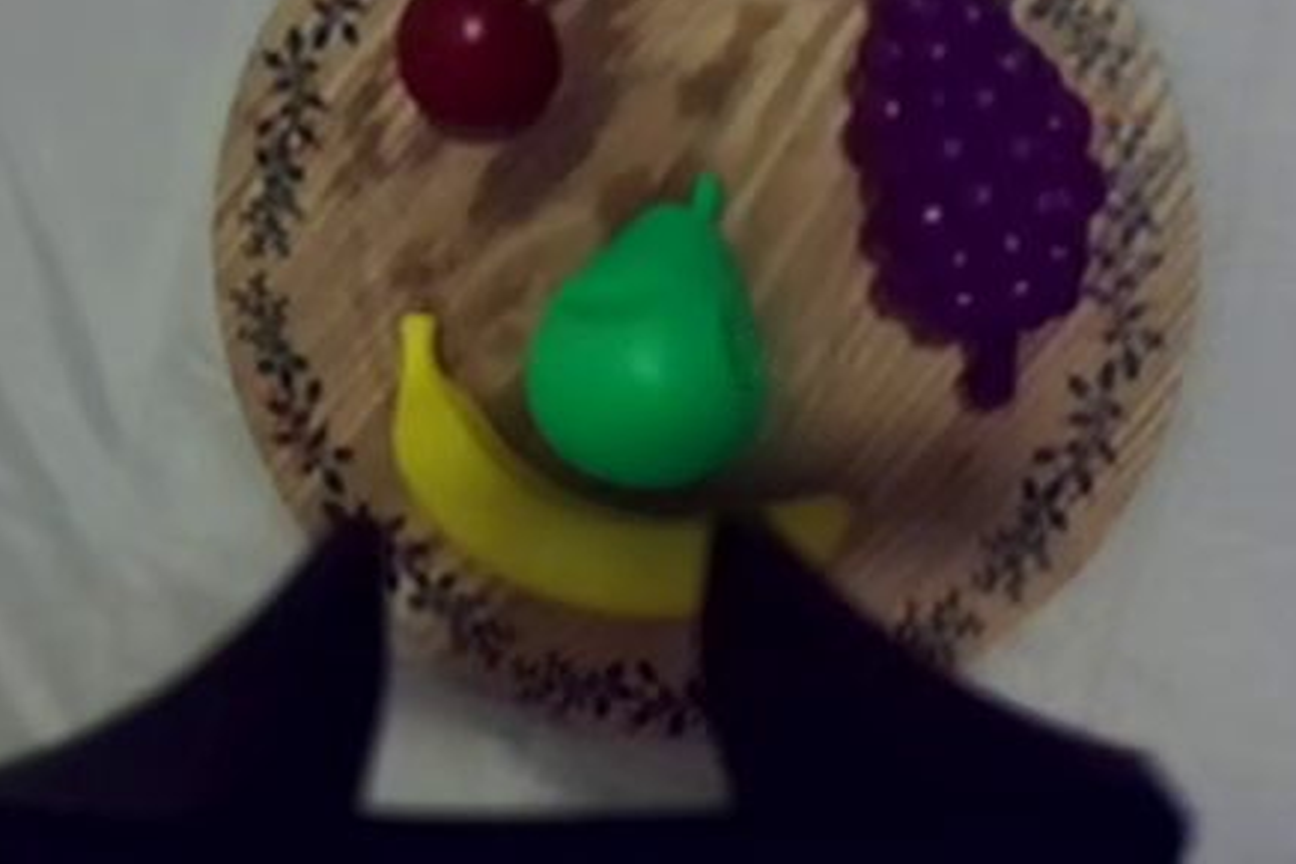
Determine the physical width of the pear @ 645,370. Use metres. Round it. 0.07
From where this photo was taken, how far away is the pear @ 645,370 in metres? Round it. 0.31
